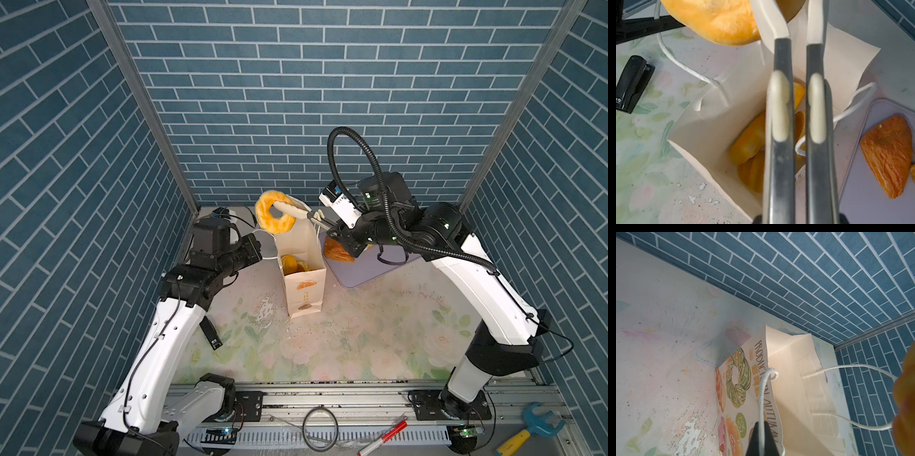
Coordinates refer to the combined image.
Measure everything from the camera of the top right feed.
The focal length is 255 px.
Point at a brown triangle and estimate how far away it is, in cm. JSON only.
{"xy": [888, 155], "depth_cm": 46.4}
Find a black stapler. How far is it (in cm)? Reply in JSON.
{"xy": [632, 84], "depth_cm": 49.3}
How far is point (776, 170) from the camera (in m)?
0.077
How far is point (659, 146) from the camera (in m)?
0.484
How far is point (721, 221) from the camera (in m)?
0.442
